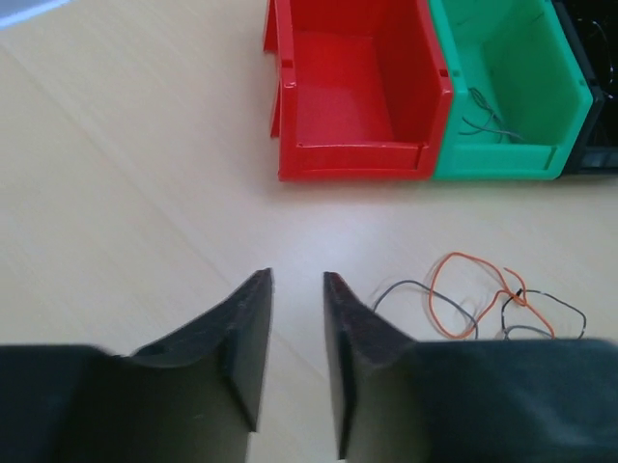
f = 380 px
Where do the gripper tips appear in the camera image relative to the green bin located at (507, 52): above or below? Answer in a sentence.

In the camera image, the gripper tips are below the green bin located at (507, 52).

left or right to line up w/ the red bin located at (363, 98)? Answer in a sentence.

Measured against the claw, the red bin located at (363, 98) lies right.

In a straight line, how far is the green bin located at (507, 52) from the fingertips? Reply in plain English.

Distance from the fingertips to the green bin located at (507, 52): 13.5 inches.

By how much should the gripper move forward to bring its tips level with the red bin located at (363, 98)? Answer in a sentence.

The red bin located at (363, 98) lies ahead of the gripper tips, along the gripper axis, by 8.9 inches.

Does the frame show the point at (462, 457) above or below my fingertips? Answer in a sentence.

In the frame, the point at (462, 457) is below the fingertips.

